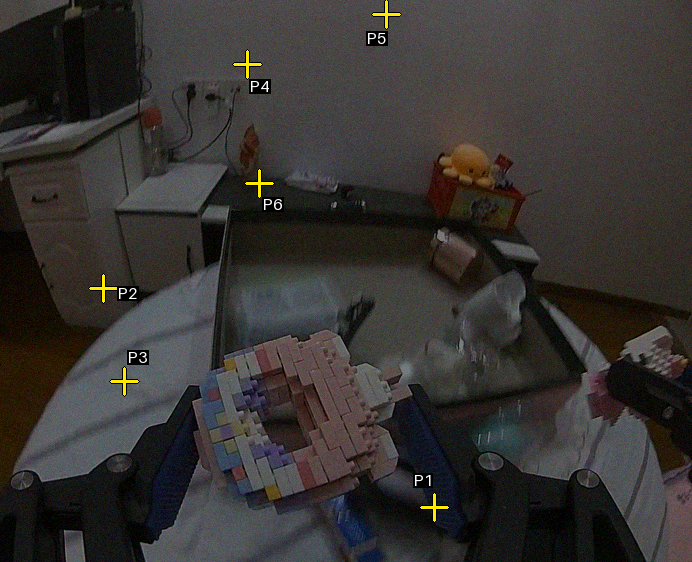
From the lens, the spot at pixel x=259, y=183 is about 127 cm away.
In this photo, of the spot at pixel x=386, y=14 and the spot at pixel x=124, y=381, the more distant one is the spot at pixel x=386, y=14.
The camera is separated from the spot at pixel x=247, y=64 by 107 cm.
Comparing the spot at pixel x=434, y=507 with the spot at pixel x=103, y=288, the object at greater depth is the spot at pixel x=103, y=288.
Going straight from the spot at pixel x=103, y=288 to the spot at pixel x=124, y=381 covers 100 cm.
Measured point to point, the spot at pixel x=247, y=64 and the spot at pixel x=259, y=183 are 46 cm apart.
